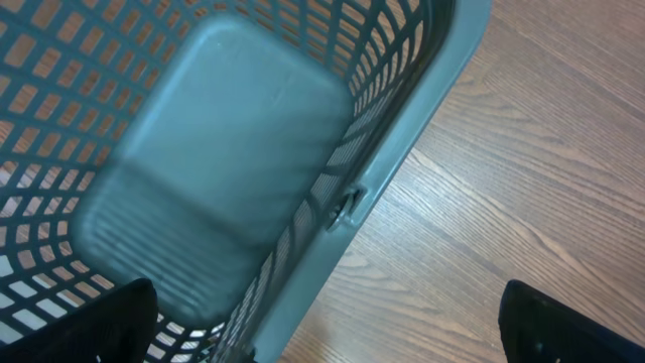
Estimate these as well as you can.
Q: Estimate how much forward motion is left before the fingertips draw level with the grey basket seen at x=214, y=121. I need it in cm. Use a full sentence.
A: Only counting the approach direction, the grey basket seen at x=214, y=121 is forward of the fingertip plane by 33.8 centimetres.
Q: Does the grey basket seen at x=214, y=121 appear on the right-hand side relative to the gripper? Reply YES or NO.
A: NO
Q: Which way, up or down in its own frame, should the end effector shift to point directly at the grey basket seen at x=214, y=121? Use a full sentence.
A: In the gripper frame, pointing straight at the grey basket seen at x=214, y=121 requires the gripper to move down.
